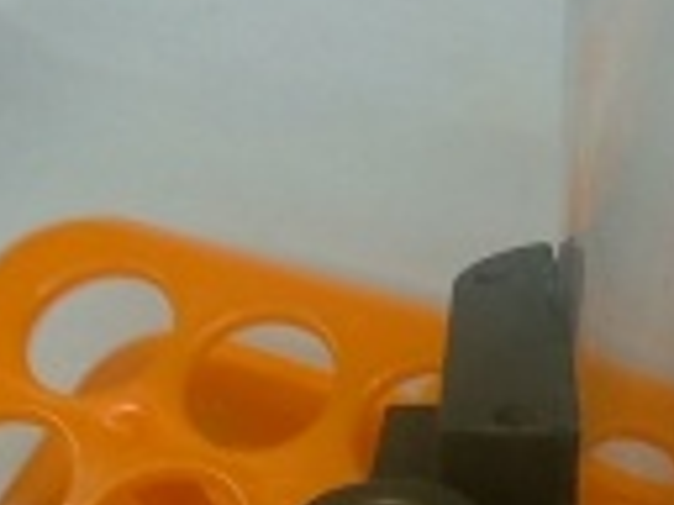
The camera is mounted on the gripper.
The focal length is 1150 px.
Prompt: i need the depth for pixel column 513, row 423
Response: About 0.079 m

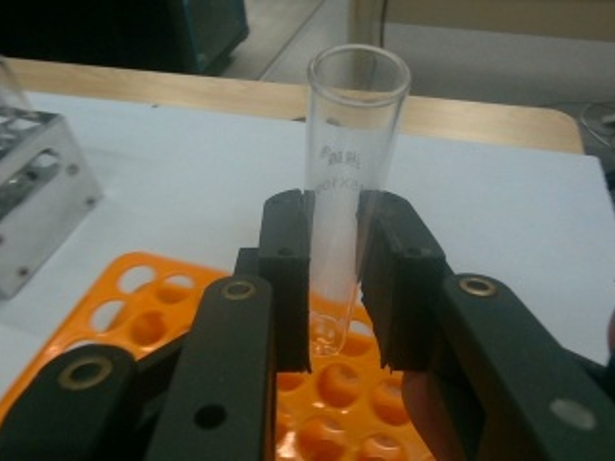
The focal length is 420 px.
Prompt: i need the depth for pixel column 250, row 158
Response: About 0.351 m

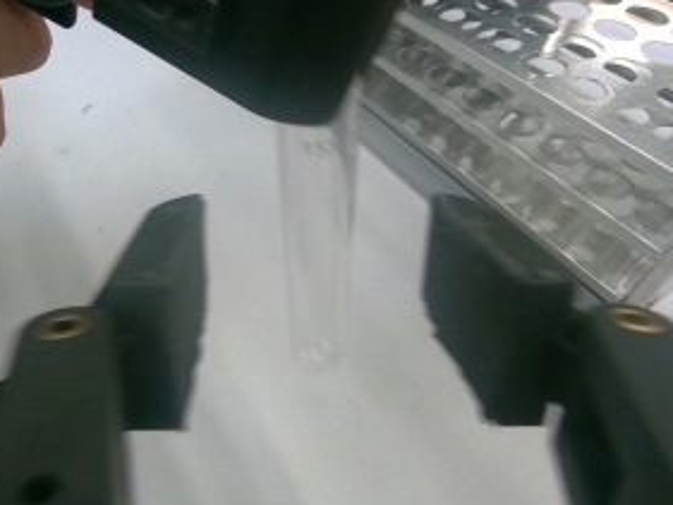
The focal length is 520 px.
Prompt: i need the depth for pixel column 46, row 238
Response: About 0.242 m

